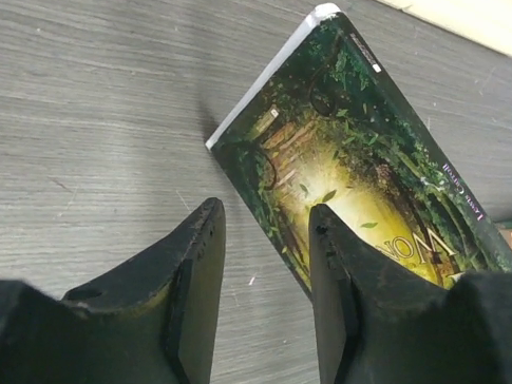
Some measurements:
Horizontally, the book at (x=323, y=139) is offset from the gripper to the right.
